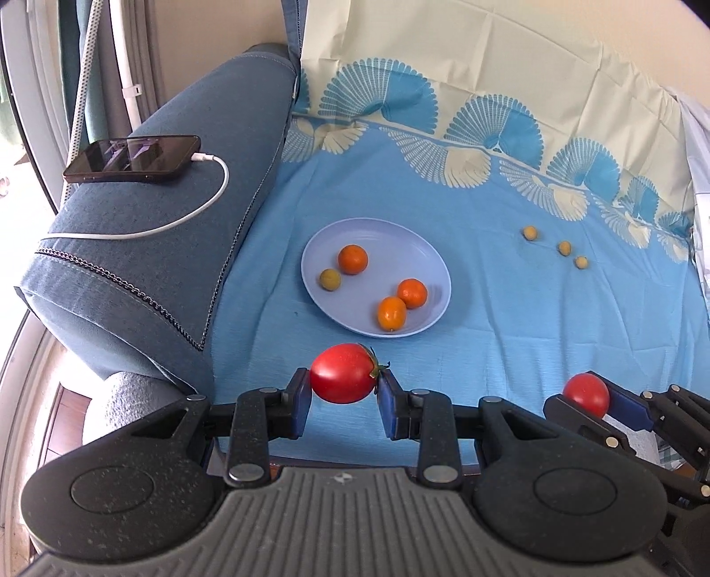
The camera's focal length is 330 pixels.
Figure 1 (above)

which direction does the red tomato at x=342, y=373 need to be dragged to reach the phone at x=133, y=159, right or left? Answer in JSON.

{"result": "left"}

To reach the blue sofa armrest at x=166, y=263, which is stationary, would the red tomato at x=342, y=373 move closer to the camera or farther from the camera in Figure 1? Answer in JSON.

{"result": "farther"}

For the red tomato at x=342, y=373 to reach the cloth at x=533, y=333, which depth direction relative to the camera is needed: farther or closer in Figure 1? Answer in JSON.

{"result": "farther"}

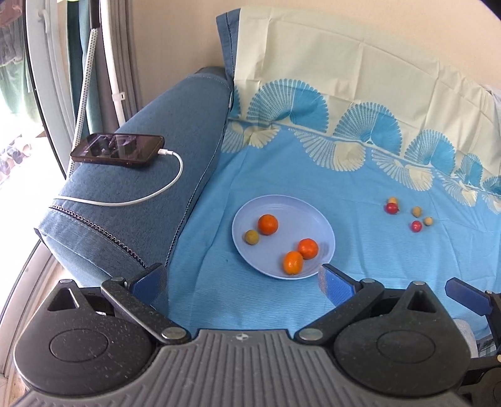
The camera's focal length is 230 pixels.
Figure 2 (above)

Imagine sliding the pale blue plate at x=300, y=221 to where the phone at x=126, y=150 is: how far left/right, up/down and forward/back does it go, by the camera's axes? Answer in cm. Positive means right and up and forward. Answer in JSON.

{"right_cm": -29.3, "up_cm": 11.3, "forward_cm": -14.9}

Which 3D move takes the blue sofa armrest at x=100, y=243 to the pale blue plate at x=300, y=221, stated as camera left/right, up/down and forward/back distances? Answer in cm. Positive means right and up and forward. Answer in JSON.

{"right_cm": 27.7, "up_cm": 1.5, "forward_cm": 23.6}

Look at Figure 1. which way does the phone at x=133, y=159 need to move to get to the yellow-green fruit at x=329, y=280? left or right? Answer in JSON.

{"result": "right"}

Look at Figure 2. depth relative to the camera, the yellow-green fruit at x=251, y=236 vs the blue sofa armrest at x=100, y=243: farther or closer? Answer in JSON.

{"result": "farther"}

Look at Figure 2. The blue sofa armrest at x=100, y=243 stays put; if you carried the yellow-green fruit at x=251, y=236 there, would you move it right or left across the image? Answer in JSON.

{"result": "left"}

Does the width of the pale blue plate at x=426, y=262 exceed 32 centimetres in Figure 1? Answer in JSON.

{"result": false}

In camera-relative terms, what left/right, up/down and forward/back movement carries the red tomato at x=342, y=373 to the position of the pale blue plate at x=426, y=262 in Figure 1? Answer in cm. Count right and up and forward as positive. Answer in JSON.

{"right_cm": 11.3, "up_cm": 8.0, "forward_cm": 31.7}

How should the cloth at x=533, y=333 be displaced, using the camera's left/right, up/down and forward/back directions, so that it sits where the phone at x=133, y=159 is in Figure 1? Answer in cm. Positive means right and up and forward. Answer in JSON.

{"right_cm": -48.9, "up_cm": 19.5, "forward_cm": -15.4}

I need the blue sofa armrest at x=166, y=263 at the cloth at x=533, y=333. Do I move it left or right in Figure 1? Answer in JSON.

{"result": "right"}

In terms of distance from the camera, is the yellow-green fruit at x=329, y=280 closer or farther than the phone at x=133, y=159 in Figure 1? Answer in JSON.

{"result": "farther"}

